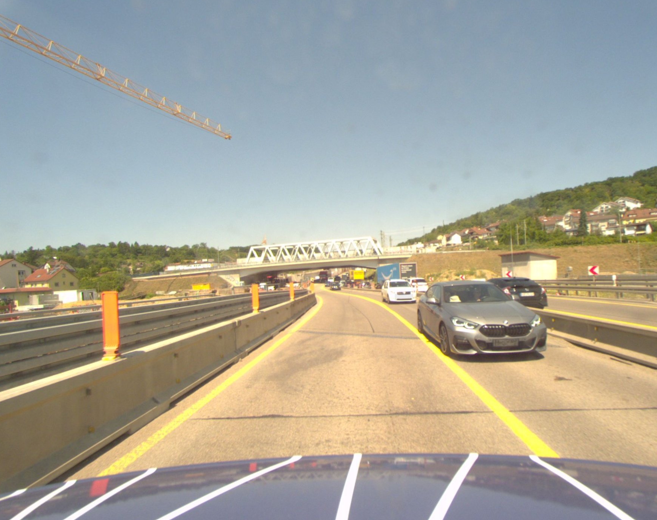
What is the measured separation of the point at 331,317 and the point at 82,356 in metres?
11.3

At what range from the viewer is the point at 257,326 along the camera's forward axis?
338 inches

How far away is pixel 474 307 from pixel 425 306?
4.09ft

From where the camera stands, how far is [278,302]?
1495cm

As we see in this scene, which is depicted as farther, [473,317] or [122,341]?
[473,317]

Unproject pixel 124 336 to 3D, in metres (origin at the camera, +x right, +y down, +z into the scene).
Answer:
(-3.23, 1.23, 5.73)

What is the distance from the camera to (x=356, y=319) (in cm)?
1390

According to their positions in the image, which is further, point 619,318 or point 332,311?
point 332,311

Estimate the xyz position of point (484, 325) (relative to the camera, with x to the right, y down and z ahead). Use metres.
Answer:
(3.17, 1.31, 6.55)

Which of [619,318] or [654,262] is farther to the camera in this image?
[654,262]

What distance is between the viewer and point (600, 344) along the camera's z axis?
5.87 m

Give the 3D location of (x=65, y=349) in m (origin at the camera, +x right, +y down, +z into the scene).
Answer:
(-3.35, 1.16, 4.66)

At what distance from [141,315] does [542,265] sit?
49783 millimetres

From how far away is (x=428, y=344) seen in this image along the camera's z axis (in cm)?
823

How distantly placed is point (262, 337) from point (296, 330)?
2.74m

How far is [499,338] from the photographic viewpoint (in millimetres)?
6434

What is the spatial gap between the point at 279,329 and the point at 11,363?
7039mm

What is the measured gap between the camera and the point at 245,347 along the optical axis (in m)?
7.56

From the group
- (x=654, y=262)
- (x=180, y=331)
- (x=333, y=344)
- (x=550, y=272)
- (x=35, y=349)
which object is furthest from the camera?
(x=654, y=262)

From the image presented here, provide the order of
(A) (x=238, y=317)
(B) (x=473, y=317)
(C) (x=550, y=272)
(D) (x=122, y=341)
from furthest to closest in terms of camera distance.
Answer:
(C) (x=550, y=272) > (A) (x=238, y=317) > (B) (x=473, y=317) > (D) (x=122, y=341)

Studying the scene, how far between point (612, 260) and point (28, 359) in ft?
320

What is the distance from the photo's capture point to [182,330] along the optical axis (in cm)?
729

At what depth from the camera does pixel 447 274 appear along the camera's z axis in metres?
72.9
